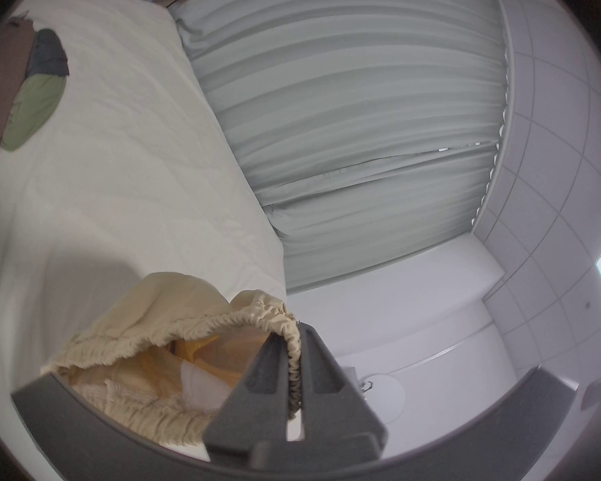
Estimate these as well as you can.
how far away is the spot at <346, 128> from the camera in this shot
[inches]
Looks like 39.8 inches.
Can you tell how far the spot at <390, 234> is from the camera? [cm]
The camera is 172.7 centimeters from the spot at <390, 234>.
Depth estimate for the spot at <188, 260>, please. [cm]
That's 41.7 centimeters.
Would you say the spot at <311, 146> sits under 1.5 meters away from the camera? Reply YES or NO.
YES.
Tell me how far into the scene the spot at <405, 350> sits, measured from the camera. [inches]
Close to 69.6 inches.
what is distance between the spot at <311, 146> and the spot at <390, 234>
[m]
1.209 meters or so.
